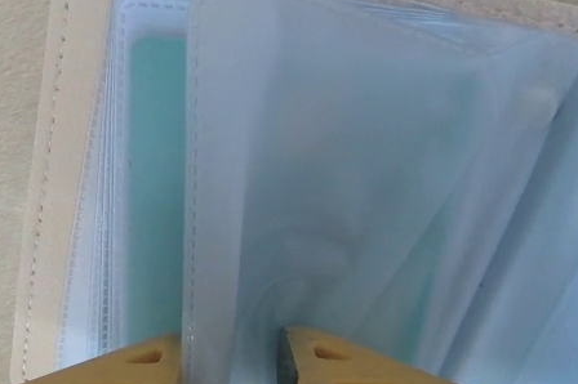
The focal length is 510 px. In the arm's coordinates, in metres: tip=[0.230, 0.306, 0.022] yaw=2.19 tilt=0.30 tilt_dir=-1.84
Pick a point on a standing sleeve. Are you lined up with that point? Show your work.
Standing sleeve: pixel (252, 184)
Spot straight below the gripper: (239, 352)
Error right in the image: about 0.002 m
Error up in the image: about 0.033 m
Image right, in the arm's axes = (cos(yaw), sin(yaw)) = (cos(2.19), sin(2.19)) = (-0.580, 0.814)
Image up, in the arm's axes = (-sin(yaw), cos(yaw)) = (-0.814, -0.580)
Move = error right * image right + error up * image up = 0.002 * (-0.580, 0.814) + 0.033 * (-0.814, -0.580) = (-0.028, -0.018) m
Goal = tip + move = (0.230, 0.306) + (-0.028, -0.018) = (0.202, 0.288) m
Distance to move = sqrt((-0.028)^2 + (-0.018)^2) = 0.033 m
Lined up (within 0.02 m)? 0.033 >= 0.02, so no
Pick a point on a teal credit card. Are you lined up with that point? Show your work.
Teal credit card: pixel (156, 160)
Spot straight below the gripper: (239, 352)
Error right in the image: about -0.015 m
Error up in the image: about 0.035 m
Image right, in the arm's axes = (cos(yaw), sin(yaw)) = (cos(2.19), sin(2.19)) = (-0.580, 0.814)
Image up, in the arm's axes = (-sin(yaw), cos(yaw)) = (-0.814, -0.580)
Move = error right * image right + error up * image up = -0.015 * (-0.580, 0.814) + 0.035 * (-0.814, -0.580) = (-0.020, -0.033) m
Goal = tip + move = (0.230, 0.306) + (-0.020, -0.033) = (0.210, 0.273) m
Distance to move = sqrt((-0.020)^2 + (-0.033)^2) = 0.039 m
Lined up (within 0.02 m)? 0.039 >= 0.02, so no
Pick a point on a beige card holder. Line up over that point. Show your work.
Beige card holder: pixel (54, 121)
Spot straight below the gripper: (239, 352)
Error right in the image: about -0.040 m
Error up in the image: about 0.041 m
Image right, in the arm's axes = (cos(yaw), sin(yaw)) = (cos(2.19), sin(2.19)) = (-0.580, 0.814)
Image up, in the arm's axes = (-sin(yaw), cos(yaw)) = (-0.814, -0.580)
Move = error right * image right + error up * image up = -0.040 * (-0.580, 0.814) + 0.041 * (-0.814, -0.580) = (-0.010, -0.056) m
Goal = tip + move = (0.230, 0.306) + (-0.010, -0.056) = (0.220, 0.250) m
Distance to move = sqrt((-0.010)^2 + (-0.056)^2) = 0.057 m
Lined up to begin with (within 0.02 m)? 0.057 >= 0.02, so no
